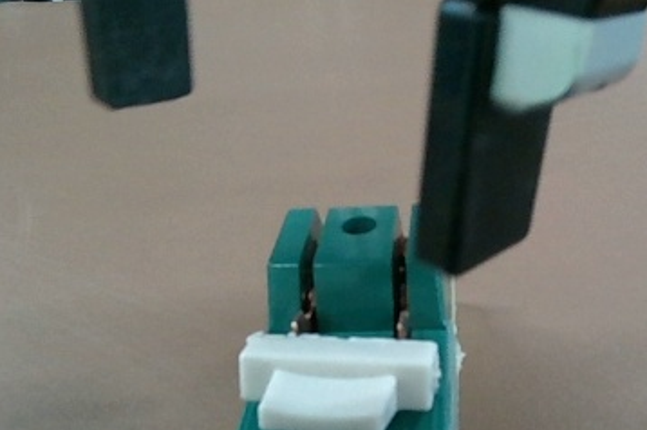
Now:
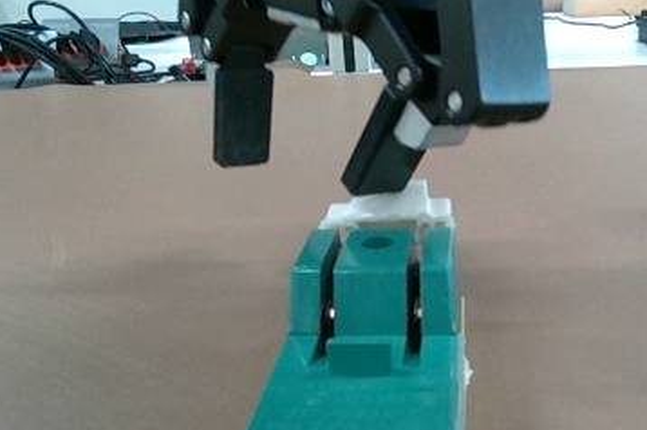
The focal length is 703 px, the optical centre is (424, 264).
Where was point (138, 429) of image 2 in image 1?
[121, 422]
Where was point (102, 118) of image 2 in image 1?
[62, 43]
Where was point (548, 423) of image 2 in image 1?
[544, 403]
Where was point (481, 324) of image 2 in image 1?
[472, 285]
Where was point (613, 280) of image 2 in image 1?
[609, 228]
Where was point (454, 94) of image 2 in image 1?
moved
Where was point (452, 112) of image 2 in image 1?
moved
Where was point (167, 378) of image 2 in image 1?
[148, 361]
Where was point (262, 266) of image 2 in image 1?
[241, 222]
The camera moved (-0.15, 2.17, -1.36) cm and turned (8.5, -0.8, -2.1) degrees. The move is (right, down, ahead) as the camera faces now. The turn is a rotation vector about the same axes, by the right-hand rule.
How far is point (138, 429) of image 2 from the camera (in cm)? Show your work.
In image 1: (121, 422)
Lens distortion: small
With the camera's turn undone = (121, 422) rotated by (-8.5, 0.8, 2.1) degrees = (112, 523)
Disparity in y = 523 - 429 = 94 px
Pixels from centre = 523 - 264 = 259 px
Depth = (focal length * move down - pixels from centre * move ahead) / disparity = (703 * 2.17 - 259 * (-1.36)) / 94 = (1525.51 - (-352.24)) / 94 = 1877.75 / 94 = 20.0 cm
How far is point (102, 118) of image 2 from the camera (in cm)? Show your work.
In image 1: (62, 43)
Lens distortion: small
With the camera's turn undone = (62, 43) rotated by (-8.5, 0.8, 2.1) degrees = (93, 142)
Disparity in y = 142 - 118 = 24 px
Pixels from centre = 142 - 264 = -122 px
Depth = (focal length * move down - pixels from centre * move ahead) / disparity = (703 * 2.17 - (-122) * (-1.36)) / 24 = (1525.51 - 165.92) / 24 = 1359.59 / 24 = 56.6 cm
